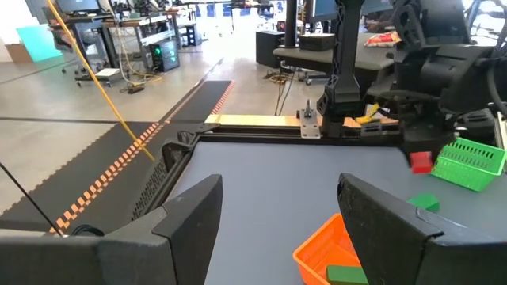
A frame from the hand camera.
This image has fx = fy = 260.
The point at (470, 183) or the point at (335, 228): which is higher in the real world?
the point at (335, 228)
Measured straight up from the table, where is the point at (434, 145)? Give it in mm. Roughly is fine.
169 mm
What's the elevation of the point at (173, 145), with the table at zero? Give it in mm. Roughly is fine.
26 mm
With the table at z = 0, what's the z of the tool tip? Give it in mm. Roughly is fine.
294 mm
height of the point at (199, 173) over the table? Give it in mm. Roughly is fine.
0 mm
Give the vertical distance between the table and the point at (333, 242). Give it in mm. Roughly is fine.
19 mm
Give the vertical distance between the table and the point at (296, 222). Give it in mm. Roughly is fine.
0 mm
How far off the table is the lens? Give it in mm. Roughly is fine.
370 mm
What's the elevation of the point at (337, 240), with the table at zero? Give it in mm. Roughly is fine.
19 mm
